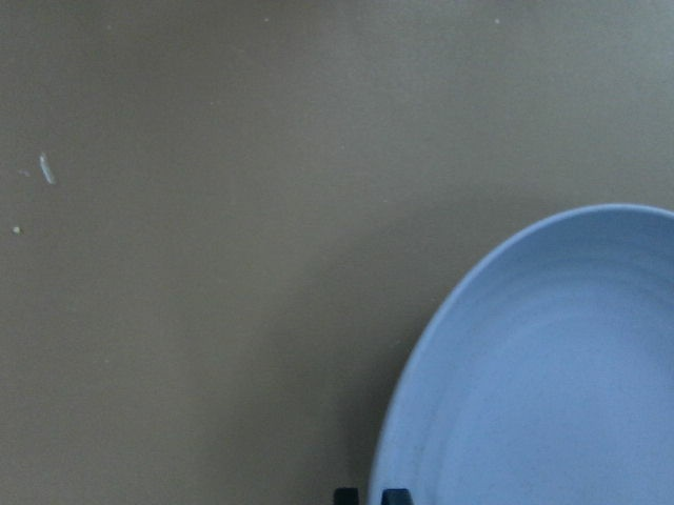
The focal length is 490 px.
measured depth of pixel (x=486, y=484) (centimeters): 17.9
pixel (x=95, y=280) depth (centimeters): 15.9
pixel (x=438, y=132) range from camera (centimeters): 20.1
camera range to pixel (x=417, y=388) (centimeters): 17.7
